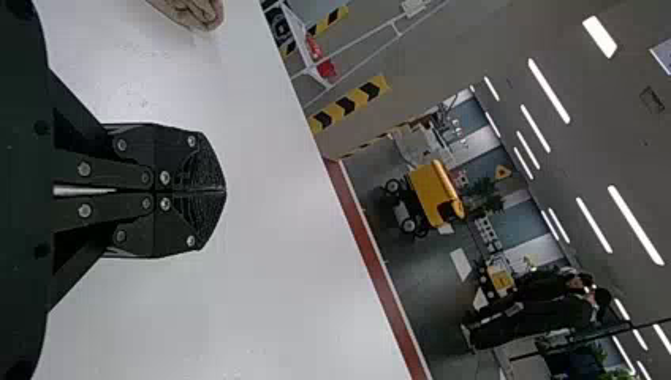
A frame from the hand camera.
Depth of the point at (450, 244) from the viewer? 22.1 feet.
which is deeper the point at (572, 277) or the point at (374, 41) The point at (572, 277).
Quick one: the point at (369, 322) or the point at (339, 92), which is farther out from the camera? The point at (339, 92).
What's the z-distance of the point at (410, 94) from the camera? 8.2 feet.
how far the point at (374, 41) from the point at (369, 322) 7.1 feet.
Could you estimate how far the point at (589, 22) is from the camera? 11.4 feet.
